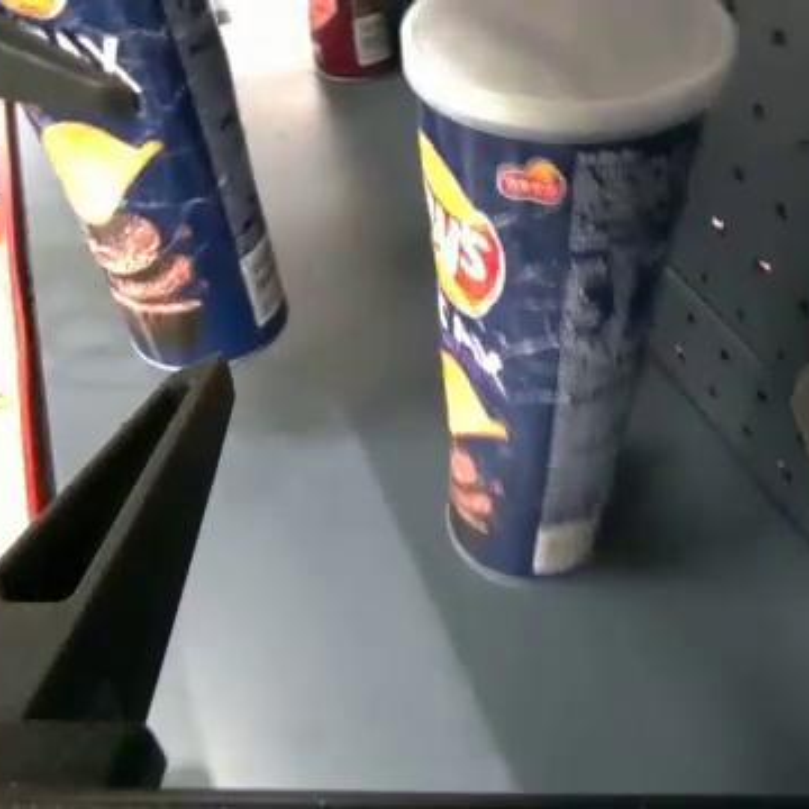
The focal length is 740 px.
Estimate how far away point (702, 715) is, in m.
0.281
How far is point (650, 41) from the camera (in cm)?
14.9
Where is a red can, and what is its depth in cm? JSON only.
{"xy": [367, 52], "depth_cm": 53.6}
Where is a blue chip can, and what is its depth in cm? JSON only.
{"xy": [158, 180], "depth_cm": 24.8}
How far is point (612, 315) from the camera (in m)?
0.185
